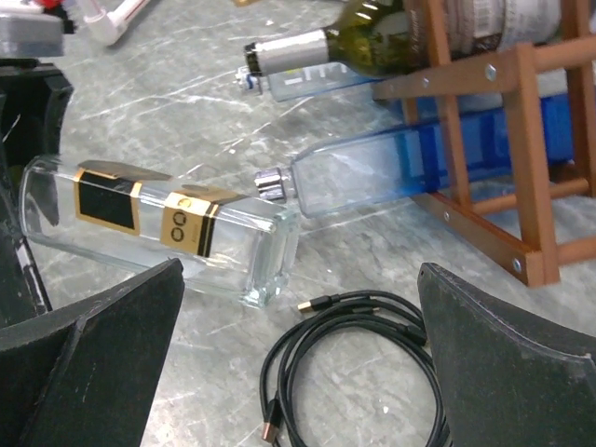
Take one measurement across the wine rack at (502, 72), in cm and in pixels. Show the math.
Physical size ≈ 12.2 cm
Edges: (537, 47), (537, 286)
Size in the image = 286 − 47 = 239 px
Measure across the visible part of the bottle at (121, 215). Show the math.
Physical size ≈ 19.9 cm
Edges: (21, 188), (292, 262)
Size in the image = √((292 − 21)² + (262 − 188)²) = 281 px
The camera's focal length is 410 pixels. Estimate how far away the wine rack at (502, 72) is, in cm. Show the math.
Distance = focal length × physical size / size in the image = 410 × 12.2 / 239 = 20.9 cm
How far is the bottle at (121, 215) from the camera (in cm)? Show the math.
Distance = focal length × physical size / size in the image = 410 × 19.9 / 281 = 29.0 cm
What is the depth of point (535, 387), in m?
0.069
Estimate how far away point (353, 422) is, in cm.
33.0
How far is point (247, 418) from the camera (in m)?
0.342
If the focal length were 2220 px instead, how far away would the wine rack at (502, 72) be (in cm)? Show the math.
Distance = focal length × physical size / size in the image = 2220 × 12.2 / 239 = 113.3 cm
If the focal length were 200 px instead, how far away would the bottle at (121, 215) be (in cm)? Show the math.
Distance = focal length × physical size / size in the image = 200 × 19.9 / 281 = 14.2 cm
